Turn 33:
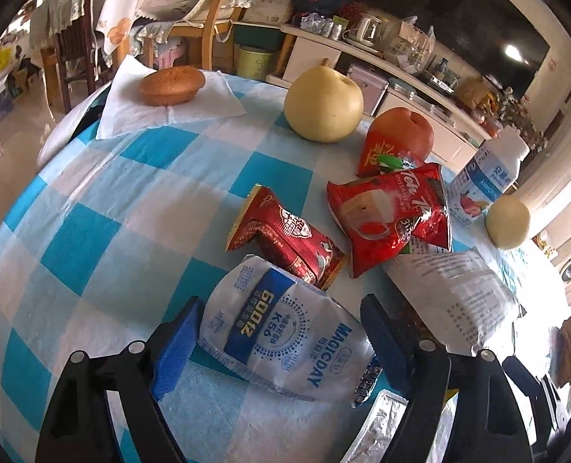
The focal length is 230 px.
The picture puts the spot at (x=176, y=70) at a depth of 0.20 meters.
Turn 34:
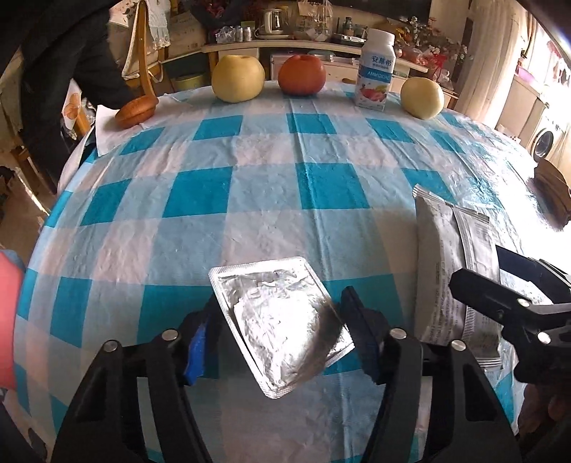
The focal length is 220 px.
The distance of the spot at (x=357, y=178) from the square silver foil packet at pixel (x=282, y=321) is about 0.14 meters.
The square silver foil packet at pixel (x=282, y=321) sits 0.10 meters from the camera.
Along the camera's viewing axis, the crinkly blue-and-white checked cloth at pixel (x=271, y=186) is 0.17 meters out.
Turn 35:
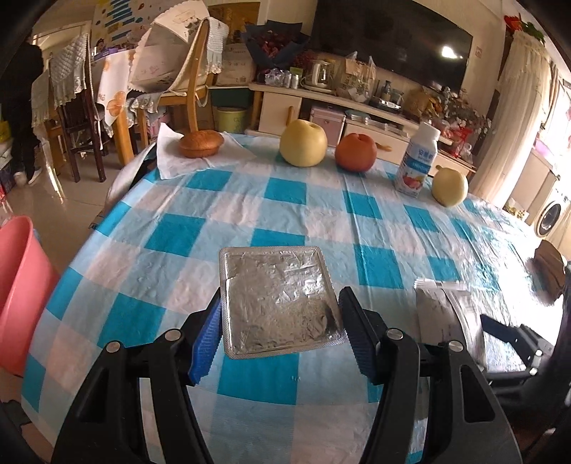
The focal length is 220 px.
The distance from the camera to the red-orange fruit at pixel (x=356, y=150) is 0.34 meters.
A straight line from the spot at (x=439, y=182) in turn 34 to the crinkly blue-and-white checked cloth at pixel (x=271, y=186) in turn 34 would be 0.18 meters long.
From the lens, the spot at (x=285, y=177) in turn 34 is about 0.18 meters away.
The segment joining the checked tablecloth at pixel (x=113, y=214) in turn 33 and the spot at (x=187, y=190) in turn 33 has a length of 0.06 meters.
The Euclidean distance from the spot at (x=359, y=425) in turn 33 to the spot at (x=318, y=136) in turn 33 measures 0.24 meters.
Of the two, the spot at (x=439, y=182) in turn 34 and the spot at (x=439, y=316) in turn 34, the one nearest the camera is the spot at (x=439, y=316) in turn 34.
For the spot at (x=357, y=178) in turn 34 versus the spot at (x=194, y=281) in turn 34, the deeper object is the spot at (x=357, y=178) in turn 34.
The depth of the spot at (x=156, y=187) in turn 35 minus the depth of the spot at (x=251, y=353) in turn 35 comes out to 0.18 meters.
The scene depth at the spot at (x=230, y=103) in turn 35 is 1.27 meters.
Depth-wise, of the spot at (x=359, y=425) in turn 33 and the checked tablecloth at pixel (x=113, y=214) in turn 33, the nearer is the spot at (x=359, y=425) in turn 33.
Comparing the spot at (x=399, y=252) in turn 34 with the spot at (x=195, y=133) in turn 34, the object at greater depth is the spot at (x=195, y=133) in turn 34.
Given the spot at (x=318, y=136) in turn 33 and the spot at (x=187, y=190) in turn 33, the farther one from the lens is the spot at (x=318, y=136) in turn 33.
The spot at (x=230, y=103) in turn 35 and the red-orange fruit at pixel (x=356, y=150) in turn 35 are 1.30 meters apart.
